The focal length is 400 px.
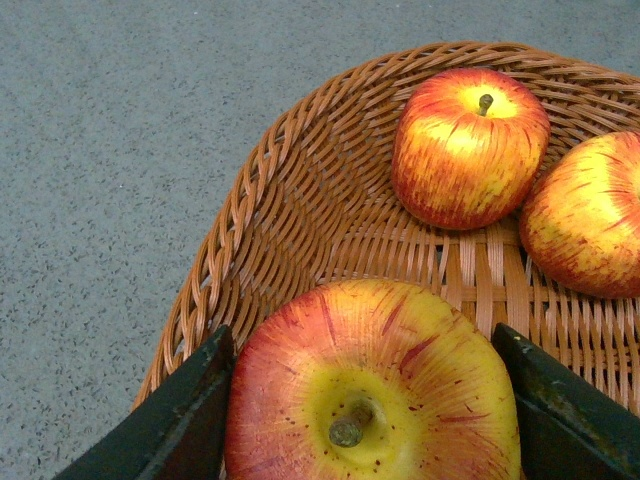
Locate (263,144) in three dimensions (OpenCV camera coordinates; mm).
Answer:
(-26, -48, 188)

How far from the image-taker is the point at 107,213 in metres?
0.246

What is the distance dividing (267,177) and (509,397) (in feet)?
0.427

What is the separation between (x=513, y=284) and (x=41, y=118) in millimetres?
340

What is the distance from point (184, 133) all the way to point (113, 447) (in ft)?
0.835

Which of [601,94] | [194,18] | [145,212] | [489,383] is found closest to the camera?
[489,383]

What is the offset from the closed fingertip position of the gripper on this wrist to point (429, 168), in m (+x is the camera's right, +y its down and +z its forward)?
(0.039, -0.055, 0.072)

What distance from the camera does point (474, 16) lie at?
0.355 m

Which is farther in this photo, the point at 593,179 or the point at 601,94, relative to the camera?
the point at 601,94

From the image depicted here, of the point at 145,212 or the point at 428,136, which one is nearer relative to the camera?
the point at 428,136

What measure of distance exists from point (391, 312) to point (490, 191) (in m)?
0.111

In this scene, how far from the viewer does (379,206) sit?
0.751 ft

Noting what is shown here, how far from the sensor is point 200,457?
0.077 metres

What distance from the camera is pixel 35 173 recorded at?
0.874ft

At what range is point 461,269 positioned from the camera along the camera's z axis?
205 millimetres

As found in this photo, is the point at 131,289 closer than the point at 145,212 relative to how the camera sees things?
Yes

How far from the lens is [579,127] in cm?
21.3

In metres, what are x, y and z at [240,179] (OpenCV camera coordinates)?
(-0.035, -0.029, 0.178)

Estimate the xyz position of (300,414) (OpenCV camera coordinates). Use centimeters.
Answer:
(-0.4, 3.4, 7.9)

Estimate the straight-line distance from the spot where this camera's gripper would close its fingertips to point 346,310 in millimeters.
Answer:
20

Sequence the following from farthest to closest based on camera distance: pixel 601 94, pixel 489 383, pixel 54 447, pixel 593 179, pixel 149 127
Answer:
pixel 149 127 > pixel 601 94 > pixel 54 447 > pixel 593 179 > pixel 489 383

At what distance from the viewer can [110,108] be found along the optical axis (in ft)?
0.981

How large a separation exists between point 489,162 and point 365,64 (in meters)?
0.096

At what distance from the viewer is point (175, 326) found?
141 mm

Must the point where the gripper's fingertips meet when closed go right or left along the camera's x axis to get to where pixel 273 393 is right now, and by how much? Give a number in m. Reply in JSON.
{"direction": "left", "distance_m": 0.018}

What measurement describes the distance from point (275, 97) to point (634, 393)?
27.5 centimetres

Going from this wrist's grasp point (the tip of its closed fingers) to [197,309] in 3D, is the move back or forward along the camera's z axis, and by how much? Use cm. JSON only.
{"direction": "forward", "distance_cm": 3.9}
